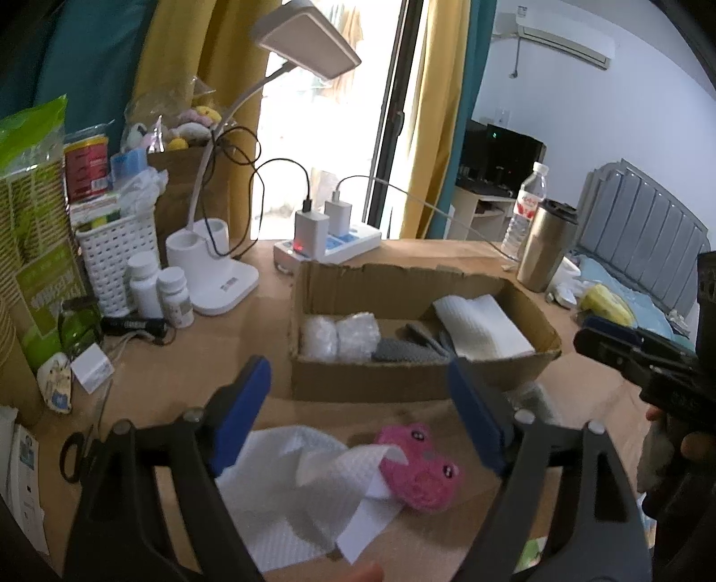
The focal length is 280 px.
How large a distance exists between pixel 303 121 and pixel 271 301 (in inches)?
60.28

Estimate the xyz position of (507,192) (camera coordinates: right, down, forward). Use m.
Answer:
(0.977, -0.626, 1.495)

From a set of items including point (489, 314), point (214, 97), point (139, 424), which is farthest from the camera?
point (214, 97)

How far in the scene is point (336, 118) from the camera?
4.654 feet

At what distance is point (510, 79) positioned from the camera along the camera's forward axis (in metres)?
1.415

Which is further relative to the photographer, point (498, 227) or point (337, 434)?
point (498, 227)

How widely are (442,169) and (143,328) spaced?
1131mm

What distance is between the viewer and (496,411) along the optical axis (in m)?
0.073

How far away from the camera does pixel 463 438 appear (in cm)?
20.2

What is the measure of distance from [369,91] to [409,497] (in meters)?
1.747

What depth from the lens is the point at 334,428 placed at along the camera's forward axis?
0.200 m

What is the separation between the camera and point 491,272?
0.478 metres

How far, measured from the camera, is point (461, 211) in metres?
1.275

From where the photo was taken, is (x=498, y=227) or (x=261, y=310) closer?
(x=261, y=310)

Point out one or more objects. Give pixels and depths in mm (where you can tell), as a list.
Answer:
- folded white cloth (481, 329): 266 mm
- crumpled white tissue (287, 484): 154 mm
- pink plush toy (421, 468): 148 mm
- cardboard box (403, 381): 198 mm
- white basket (117, 255)
- white desk lamp (215, 278): 309 mm

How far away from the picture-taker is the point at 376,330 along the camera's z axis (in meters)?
0.242

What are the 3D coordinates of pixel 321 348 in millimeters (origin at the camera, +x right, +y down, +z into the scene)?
(-29, 50, 227)

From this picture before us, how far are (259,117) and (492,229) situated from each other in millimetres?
1526
